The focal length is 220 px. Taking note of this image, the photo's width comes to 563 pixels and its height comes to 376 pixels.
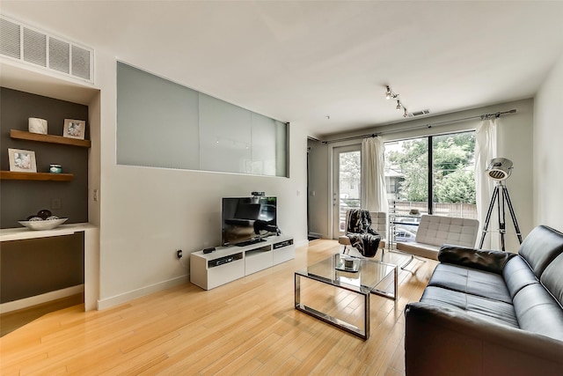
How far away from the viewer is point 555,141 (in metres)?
2.46

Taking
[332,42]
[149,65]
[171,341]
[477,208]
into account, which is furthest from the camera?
[477,208]

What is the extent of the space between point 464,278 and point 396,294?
0.67 metres

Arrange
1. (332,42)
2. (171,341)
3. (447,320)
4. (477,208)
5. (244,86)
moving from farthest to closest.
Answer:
1. (477,208)
2. (244,86)
3. (332,42)
4. (171,341)
5. (447,320)

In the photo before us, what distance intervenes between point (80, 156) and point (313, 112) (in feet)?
11.3

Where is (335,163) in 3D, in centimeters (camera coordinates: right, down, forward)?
(135, -61, 555)

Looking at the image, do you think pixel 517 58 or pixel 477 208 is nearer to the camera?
pixel 517 58

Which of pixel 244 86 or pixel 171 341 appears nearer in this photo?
pixel 171 341

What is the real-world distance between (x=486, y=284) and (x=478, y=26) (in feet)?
7.18

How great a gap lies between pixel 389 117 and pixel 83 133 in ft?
15.7

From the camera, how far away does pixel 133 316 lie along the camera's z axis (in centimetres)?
213

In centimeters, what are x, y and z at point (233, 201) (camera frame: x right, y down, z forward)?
(-68, 19, 317)

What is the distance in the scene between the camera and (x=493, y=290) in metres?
1.79

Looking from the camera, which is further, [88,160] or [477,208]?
[477,208]

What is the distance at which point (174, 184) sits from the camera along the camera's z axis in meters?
2.84

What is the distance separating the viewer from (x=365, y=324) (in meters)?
1.79

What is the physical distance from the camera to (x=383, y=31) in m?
1.96

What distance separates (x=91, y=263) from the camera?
224cm

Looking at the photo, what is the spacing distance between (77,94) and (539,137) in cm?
574

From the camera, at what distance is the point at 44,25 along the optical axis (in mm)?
1932

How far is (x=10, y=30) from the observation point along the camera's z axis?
1846 mm

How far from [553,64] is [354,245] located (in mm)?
3102

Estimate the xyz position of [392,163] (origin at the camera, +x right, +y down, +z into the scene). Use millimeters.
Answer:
(2369, -524, 4754)
